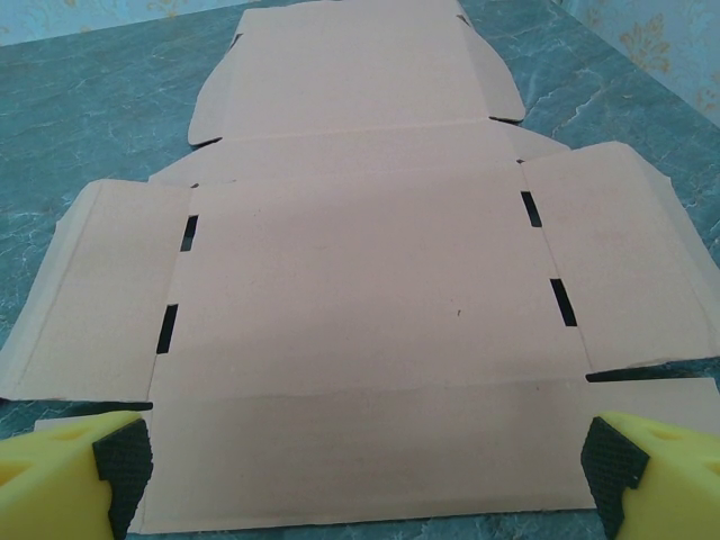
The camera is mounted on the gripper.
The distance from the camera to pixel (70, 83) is 31.3cm.
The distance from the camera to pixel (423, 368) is 14.9cm.
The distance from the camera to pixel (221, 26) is 35.5cm.
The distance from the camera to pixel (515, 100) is 25.9cm.
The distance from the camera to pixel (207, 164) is 21.6cm.
